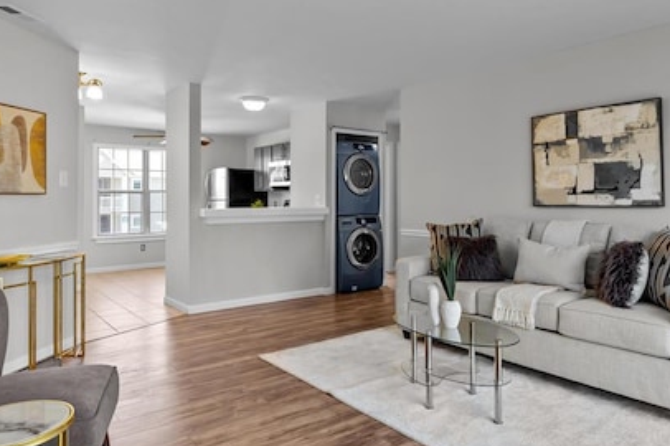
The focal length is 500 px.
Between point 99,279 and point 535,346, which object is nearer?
point 535,346

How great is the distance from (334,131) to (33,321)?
3.85 meters

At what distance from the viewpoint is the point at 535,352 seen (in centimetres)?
318

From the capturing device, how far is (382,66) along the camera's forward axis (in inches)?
179

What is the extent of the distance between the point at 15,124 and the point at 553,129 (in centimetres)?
404

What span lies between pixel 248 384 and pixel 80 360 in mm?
1467

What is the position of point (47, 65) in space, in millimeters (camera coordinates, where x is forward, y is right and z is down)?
(3923, -2191, -1207)

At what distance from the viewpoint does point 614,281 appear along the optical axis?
291 cm

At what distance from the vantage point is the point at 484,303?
3.50 m

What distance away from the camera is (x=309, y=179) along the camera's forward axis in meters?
6.57

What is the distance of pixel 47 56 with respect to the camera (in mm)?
3914

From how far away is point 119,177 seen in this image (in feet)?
28.4

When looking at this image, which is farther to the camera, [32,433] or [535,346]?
[535,346]

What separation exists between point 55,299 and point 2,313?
5.60ft

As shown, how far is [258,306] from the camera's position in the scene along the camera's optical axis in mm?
5688

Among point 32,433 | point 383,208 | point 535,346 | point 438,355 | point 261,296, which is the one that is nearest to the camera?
point 32,433

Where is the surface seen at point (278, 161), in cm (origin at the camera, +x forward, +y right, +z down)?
(874, -97, -108)

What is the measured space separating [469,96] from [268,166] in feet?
16.4

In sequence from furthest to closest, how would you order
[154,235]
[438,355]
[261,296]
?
1. [154,235]
2. [261,296]
3. [438,355]

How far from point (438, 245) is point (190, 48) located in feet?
8.39

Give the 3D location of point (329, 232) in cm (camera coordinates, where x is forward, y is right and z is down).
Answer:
(635, -6, 11)

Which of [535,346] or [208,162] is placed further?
[208,162]

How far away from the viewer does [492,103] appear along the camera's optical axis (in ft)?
14.8
